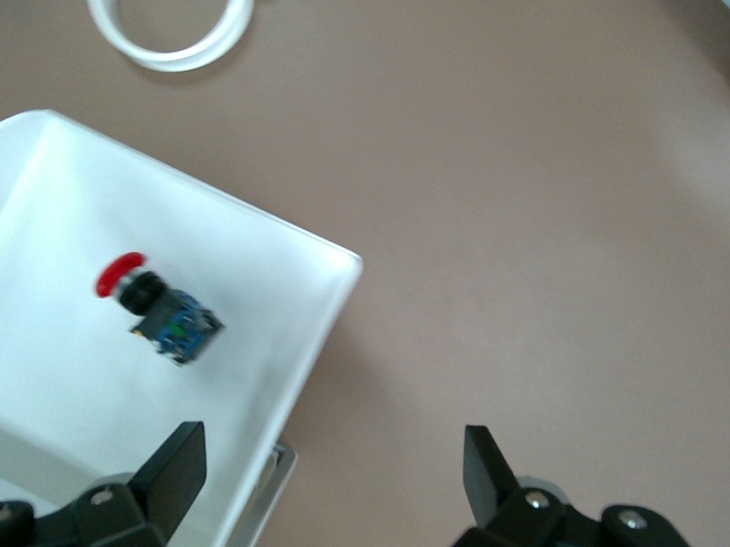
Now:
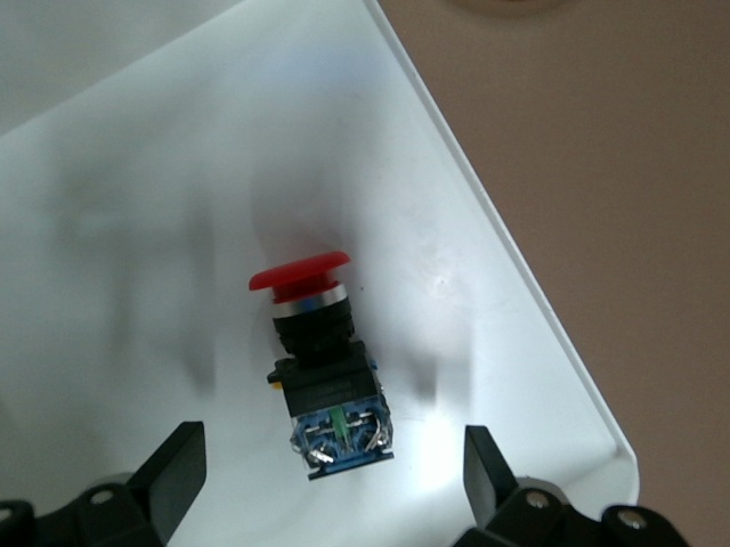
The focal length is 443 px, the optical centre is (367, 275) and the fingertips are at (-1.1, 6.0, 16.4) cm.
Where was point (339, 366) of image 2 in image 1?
[158, 303]
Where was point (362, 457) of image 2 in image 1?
[198, 339]
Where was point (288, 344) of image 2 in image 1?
[129, 308]
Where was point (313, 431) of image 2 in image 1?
[165, 341]
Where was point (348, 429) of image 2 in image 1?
[183, 330]
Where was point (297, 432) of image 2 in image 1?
[159, 348]
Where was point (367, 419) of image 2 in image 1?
[190, 319]
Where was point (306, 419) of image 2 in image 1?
[159, 338]
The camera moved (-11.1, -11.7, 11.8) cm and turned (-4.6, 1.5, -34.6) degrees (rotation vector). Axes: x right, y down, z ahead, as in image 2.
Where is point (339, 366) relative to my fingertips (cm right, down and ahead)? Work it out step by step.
Same point in image 1: (158, 303)
Lens distortion: small
Without the rotation = (158, 303) rotated by (4.6, -1.5, 34.6) degrees = (174, 140)
Parallax in y = 140 - 366 = -226 px
Pixels from centre = 140 - 275 = -135 px
Depth = (focal length × move down - pixels from centre × move ahead) / parallax = (443 × (-11.7) - (-135) × 11.8) / (-226) = (-5183.1 - (-1593)) / (-226) = -3590.1 / (-226) = 15.9 cm
Right of the camera = (x - centre x) × depth / focal length = (339 - 367) × 15.9 / 443 = -1.0 cm
Down from the camera = (y - centre y) × depth / focal length = (366 - 275) × 15.9 / 443 = 3.3 cm
Offset = (right, down, depth) - fingertips = (-1.0, 3.3, 15.9) - (-1.1, 6.0, 16.4) = (0.1, -2.7, -0.5) cm
Between the fingers? no
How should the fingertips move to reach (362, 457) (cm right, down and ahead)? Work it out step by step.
Same point in image 1: (198, 339)
Lens distortion: small
Without the rotation = (198, 339) rotated by (4.6, -1.5, 34.6) degrees = (189, 194)
Parallax in y = 194 - 457 = -263 px
Pixels from centre = 194 - 275 = -81 px
Depth = (focal length × move down - pixels from centre × move ahead) / parallax = (443 × (-11.7) - (-81) × 11.8) / (-263) = (-5183.1 - (-955.8)) / (-263) = -4227.3 / (-263) = 16.1 cm
Right of the camera = (x - centre x) × depth / focal length = (362 - 367) × 16.1 / 443 = -0.2 cm
Down from the camera = (y - centre y) × depth / focal length = (457 - 275) × 16.1 / 443 = 6.6 cm
Offset = (right, down, depth) - fingertips = (-0.2, 6.6, 16.1) - (-1.1, 6.0, 16.4) = (0.9, 0.6, -0.3) cm
Between the fingers? yes
